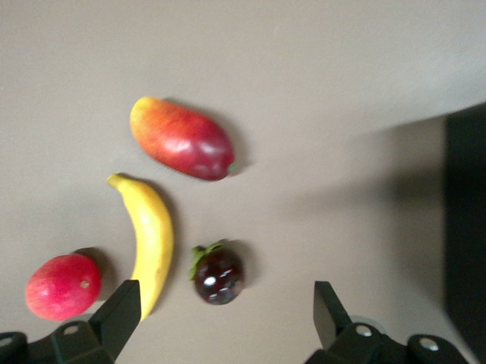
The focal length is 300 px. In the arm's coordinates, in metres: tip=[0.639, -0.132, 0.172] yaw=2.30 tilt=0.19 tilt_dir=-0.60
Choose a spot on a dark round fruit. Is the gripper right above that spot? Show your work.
Dark round fruit: pixel (218, 275)
Spot straight below the gripper: (264, 218)
Offset right in the picture ~ -0.043 m
Offset up in the picture ~ -0.050 m
Picture right, in the arm's axes = (cos(yaw), sin(yaw)) = (cos(2.30), sin(2.30)) = (-0.666, 0.746)
Picture up, in the arm's axes = (-sin(yaw), cos(yaw)) = (-0.746, -0.666)
Move = offset right * picture right + offset up * picture up = -0.043 * (-0.666, 0.746) + (-0.050) * (-0.746, -0.666) = (0.066, 0.001) m
Target = tip + move = (0.639, -0.132) + (0.066, 0.001) = (0.705, -0.131) m
Distance to move = sqrt(0.066**2 + 0.001**2) = 0.066 m
Lined up (within 0.02 m)? 0.066 >= 0.02, so no
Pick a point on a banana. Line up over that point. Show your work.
Banana: pixel (149, 243)
Spot straight below the gripper: (264, 218)
Offset right in the picture ~ -0.126 m
Offset up in the picture ~ -0.021 m
Picture right, in the arm's axes = (cos(yaw), sin(yaw)) = (cos(2.30), sin(2.30)) = (-0.666, 0.746)
Picture up, in the arm's axes = (-sin(yaw), cos(yaw)) = (-0.746, -0.666)
Move = offset right * picture right + offset up * picture up = -0.126 * (-0.666, 0.746) + (-0.021) * (-0.746, -0.666) = (0.100, -0.080) m
Target = tip + move = (0.639, -0.132) + (0.100, -0.080) = (0.739, -0.212) m
Distance to move = sqrt(0.100**2 + (-0.080)**2) = 0.128 m
Already lined up (within 0.02 m)? 0.128 >= 0.02, so no
